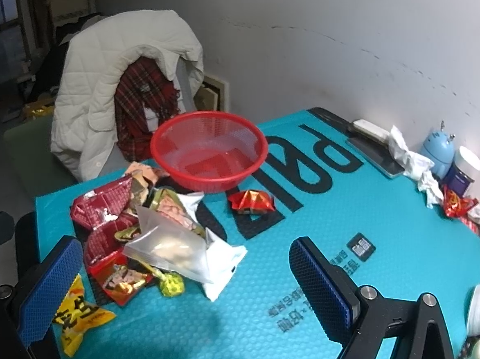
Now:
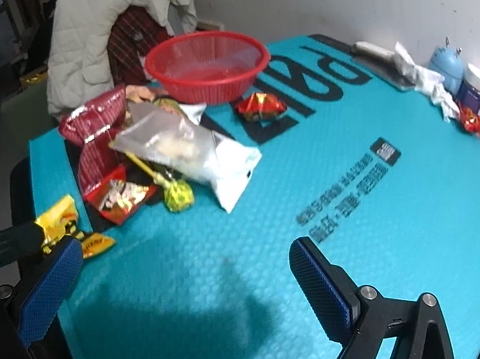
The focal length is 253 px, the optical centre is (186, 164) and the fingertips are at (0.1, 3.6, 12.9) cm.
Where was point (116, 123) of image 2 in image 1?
[122, 212]
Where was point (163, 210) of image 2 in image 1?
[157, 294]
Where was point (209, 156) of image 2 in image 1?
[200, 259]
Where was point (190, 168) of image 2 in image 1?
[183, 268]
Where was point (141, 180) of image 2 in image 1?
[141, 269]
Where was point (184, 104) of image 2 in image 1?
[183, 194]
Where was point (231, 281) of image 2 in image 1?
[207, 358]
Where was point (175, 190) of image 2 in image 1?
[169, 282]
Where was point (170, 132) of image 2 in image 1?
[170, 243]
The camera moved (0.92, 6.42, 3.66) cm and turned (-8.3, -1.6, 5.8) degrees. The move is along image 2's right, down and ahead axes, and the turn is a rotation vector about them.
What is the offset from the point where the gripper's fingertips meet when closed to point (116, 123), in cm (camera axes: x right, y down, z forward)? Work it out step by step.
Same point in image 1: (122, 212)
Lens distortion: too large to triangulate
Depth by eye ~ 24.8 cm
Right of the camera ~ -7.2 cm
Down from the camera ~ -4.2 cm
Offset = (right, down, depth) - fingertips = (-7.2, -4.2, 24.8) - (0.1, 3.6, 12.9) = (-7.3, -7.8, 11.9) cm
Is that point where the fingertips would close? no
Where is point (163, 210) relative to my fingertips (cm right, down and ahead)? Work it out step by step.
Same point in image 1: (157, 294)
Lens distortion: too large to triangulate
Depth by eye ~ 23.6 cm
Right of the camera = (x - centre x) * depth / focal length = (163 - 186) * 23.6 / 253 = -2.1 cm
Down from the camera = (y - centre y) * depth / focal length = (210 - 164) * 23.6 / 253 = 4.3 cm
Offset = (right, down, depth) - fingertips = (-2.1, 4.3, 23.6) - (0.1, 3.6, 12.9) = (-2.2, 0.7, 10.7) cm
Is that point where the fingertips would close? no
